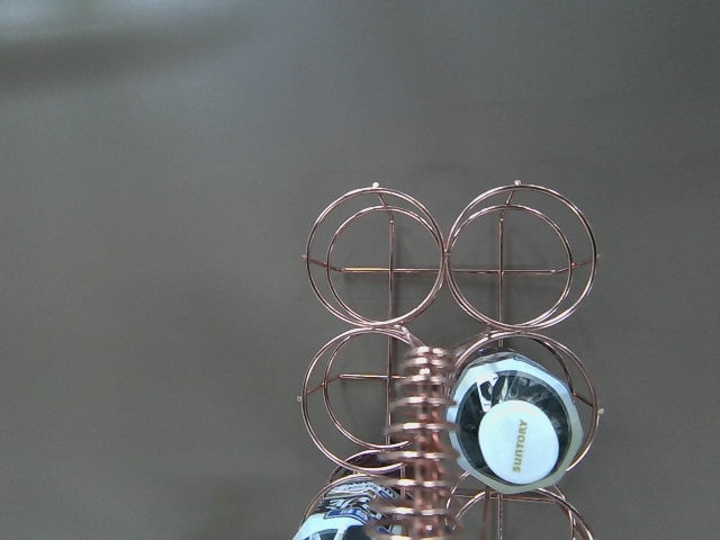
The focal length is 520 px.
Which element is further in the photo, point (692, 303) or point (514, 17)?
point (514, 17)

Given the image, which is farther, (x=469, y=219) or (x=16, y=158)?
(x=16, y=158)

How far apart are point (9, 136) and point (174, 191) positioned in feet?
0.569

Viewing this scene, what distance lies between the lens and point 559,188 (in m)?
0.420

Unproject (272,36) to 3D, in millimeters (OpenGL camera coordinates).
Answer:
(-77, 208, -461)

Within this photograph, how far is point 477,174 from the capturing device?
1.407 ft

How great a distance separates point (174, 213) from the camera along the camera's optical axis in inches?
17.97

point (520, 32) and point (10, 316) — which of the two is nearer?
point (520, 32)

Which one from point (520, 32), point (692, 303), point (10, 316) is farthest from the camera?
point (10, 316)

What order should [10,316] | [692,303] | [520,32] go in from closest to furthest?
[692,303] < [520,32] < [10,316]

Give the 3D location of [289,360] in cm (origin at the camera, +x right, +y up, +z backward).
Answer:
(-5.9, -7.2, -43.3)

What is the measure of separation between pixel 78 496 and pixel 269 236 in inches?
10.84

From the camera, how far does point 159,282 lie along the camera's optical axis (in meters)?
0.453

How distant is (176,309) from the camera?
0.449m

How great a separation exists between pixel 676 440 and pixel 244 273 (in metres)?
0.363

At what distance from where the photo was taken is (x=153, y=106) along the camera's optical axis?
1.535ft

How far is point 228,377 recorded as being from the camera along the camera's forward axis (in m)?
0.438

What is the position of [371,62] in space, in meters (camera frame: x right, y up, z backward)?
(0.010, 0.180, -0.448)

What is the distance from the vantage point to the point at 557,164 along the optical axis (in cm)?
42.2

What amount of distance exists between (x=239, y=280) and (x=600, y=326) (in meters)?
0.294

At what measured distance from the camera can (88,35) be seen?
0.481m

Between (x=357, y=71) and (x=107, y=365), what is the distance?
0.332 m

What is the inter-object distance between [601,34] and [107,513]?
572 millimetres
